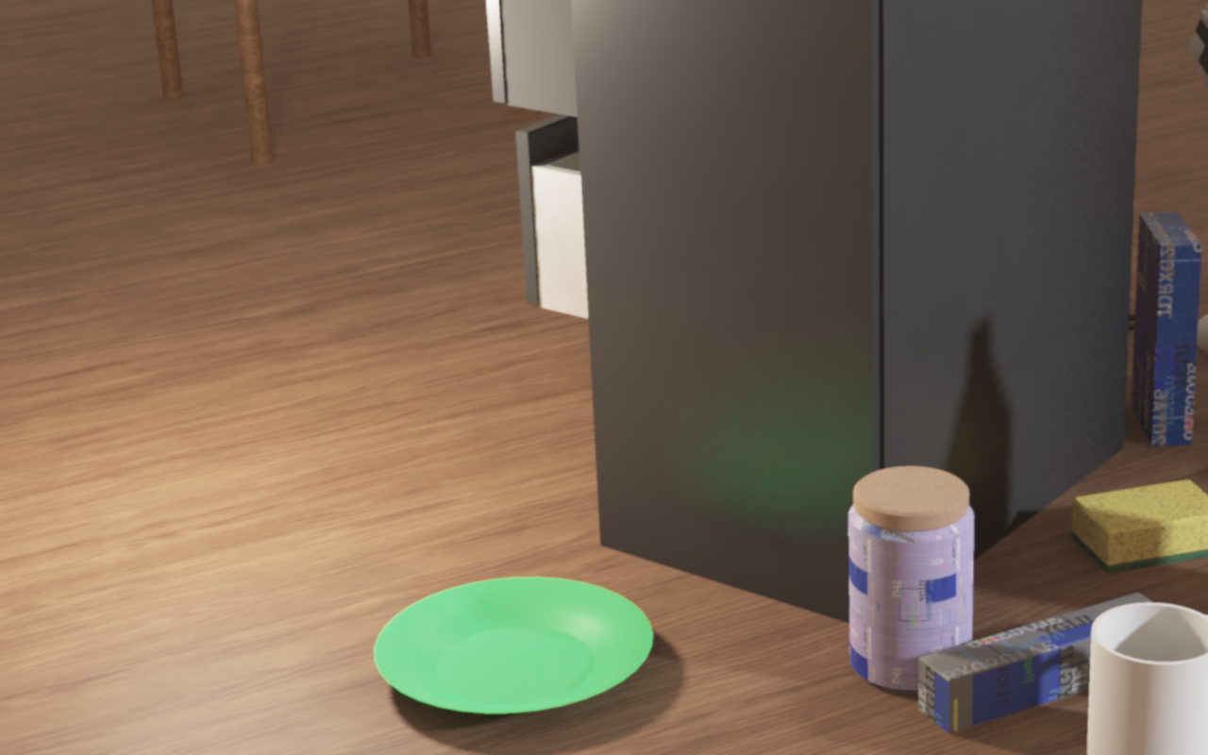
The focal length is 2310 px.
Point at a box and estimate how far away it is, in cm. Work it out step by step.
Pixel: (1011, 669)
Opposite edges: (1027, 626), (1049, 701)
Apparent size = sqrt((1049 - 1027)**2 + (701 - 626)**2) = 78 px
Real size ~ 5.4 cm
Depth = focal length * real size / apparent size = 2310 * 5.4 / 78 = 159.9 cm
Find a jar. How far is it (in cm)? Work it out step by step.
Pixel: (908, 572)
Opposite edges: (911, 466), (911, 692)
Apparent size = 692 - 466 = 226 px
Real size ~ 15.9 cm
Depth = focal length * real size / apparent size = 2310 * 15.9 / 226 = 162.5 cm
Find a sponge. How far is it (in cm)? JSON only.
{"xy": [1142, 526], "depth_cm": 179.2}
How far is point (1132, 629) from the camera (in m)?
1.561
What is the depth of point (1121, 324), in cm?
195.9
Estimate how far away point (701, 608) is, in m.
1.779
